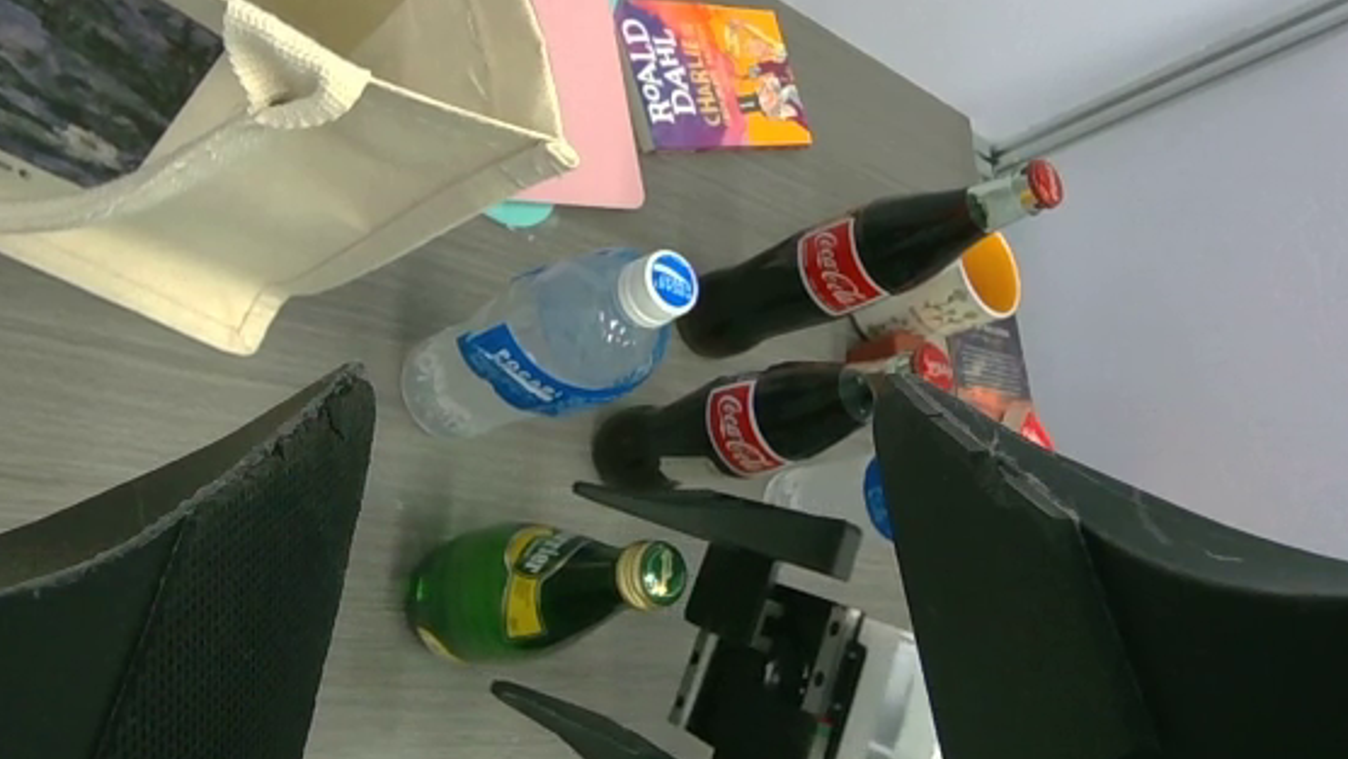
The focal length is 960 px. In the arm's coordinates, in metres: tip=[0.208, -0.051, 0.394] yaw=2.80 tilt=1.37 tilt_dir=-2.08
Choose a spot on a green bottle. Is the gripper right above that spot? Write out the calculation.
Green bottle: pixel (510, 592)
Spot straight below the gripper: (113, 597)
Gap right in the picture ≈ 0.144 m
Gap up in the picture ≈ 0.002 m
Picture right, in the arm's axes = (cos(yaw), sin(yaw)) = (cos(2.80), sin(2.80)) = (-0.942, 0.335)
Picture up, in the arm's axes = (-sin(yaw), cos(yaw)) = (-0.335, -0.942)
Move = gap right · picture right + gap up · picture up = 0.144 · (-0.942, 0.335) + 0.002 · (-0.335, -0.942) = (-0.136, 0.046) m
New position = tip + move = (0.208, -0.051) + (-0.136, 0.046) = (0.072, -0.005) m
Length of the move = √((-0.136)² + 0.046²) = 0.144 m
Lined up (within 0.02 m)? 0.144 ≥ 0.02, so no
